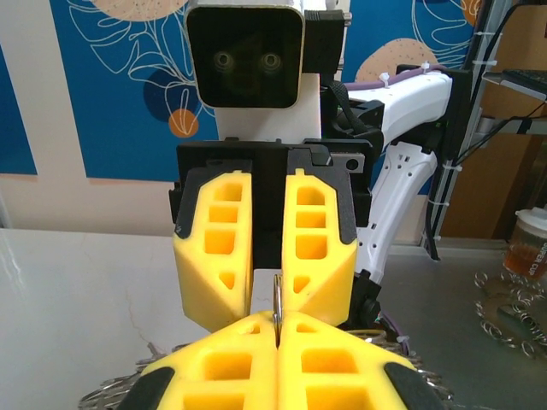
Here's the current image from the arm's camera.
Q1. The surface at column 294, row 215 — depth?
A: 0.120 metres
B: 0.059 metres
A1. A

Q2. How much distance separates the camera from the surface at column 332, row 188?
A: 1.167 metres
B: 0.274 metres
C: 0.565 metres
D: 0.133 metres
A2. D

Q3. how far apart the surface at column 269, row 288 and the surface at column 20, row 342
A: 1.507 metres
B: 2.919 metres
C: 0.778 metres
D: 0.402 metres
A3. D

Q4. Between the surface at column 20, row 342 and the surface at column 105, row 124, which is further from where the shot was taken?
A: the surface at column 20, row 342
B: the surface at column 105, row 124
A4. B

Q5. 0.11 metres — is the surface at column 208, row 184 closer than that to the camera?
A: Yes
B: No
A5. B

